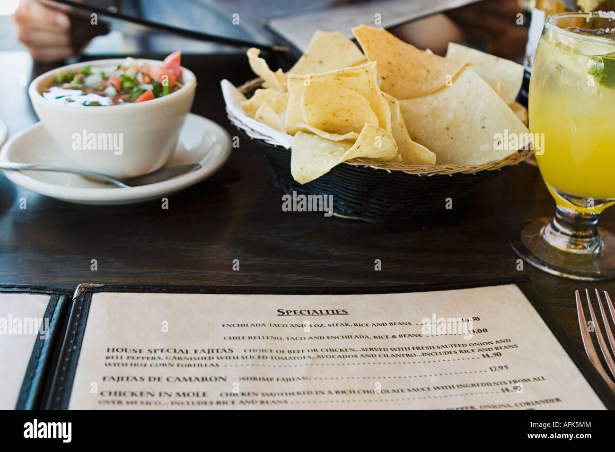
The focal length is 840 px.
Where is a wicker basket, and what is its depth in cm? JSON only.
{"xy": [383, 182], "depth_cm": 55.9}
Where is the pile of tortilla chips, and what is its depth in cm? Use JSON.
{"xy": [389, 104], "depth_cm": 56.9}
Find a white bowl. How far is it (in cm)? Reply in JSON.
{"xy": [122, 122], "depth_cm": 59.6}
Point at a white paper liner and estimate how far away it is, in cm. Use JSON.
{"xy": [250, 122], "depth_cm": 57.4}
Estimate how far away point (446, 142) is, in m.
0.586
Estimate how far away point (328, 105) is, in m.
0.550
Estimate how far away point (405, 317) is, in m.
0.489
